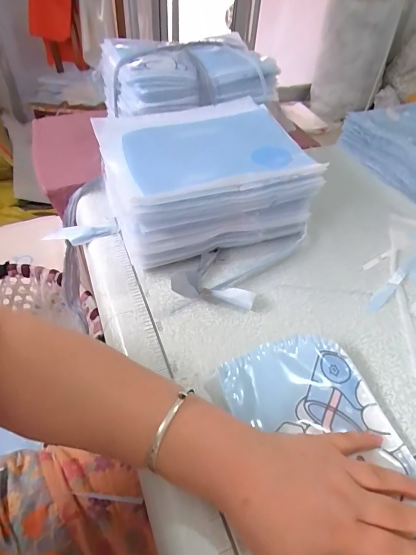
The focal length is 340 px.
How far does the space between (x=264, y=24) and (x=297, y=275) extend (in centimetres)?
259.1

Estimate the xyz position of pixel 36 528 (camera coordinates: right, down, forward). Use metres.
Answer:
(-0.170, 0.249, 0.341)

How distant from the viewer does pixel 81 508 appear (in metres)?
0.356

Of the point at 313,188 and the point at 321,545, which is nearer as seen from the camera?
the point at 321,545

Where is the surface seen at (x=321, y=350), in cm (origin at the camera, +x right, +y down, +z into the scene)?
(11.2, 7.2, 34.0)

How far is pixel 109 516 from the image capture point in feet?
1.175

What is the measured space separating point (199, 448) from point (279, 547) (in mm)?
77

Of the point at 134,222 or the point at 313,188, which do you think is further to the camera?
the point at 313,188

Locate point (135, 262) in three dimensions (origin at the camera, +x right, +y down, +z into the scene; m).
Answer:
(-0.085, -0.017, 0.400)

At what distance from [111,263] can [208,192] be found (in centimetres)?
16.0

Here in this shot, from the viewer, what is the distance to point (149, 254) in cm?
39.6

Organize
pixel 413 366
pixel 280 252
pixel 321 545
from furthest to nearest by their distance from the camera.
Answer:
pixel 280 252
pixel 413 366
pixel 321 545

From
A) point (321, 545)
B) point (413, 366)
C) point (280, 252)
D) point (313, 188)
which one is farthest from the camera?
point (280, 252)

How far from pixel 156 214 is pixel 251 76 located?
29.5 cm

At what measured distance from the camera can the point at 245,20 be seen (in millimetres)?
2117

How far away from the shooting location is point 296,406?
0.310 metres

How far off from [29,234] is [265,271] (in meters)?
0.972

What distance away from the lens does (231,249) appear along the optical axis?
452mm

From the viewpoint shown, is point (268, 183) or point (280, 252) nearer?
point (268, 183)

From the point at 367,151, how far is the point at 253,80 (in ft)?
5.470

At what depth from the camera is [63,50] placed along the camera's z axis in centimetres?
168.9

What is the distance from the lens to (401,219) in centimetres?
52.0

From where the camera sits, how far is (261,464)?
23.8 centimetres
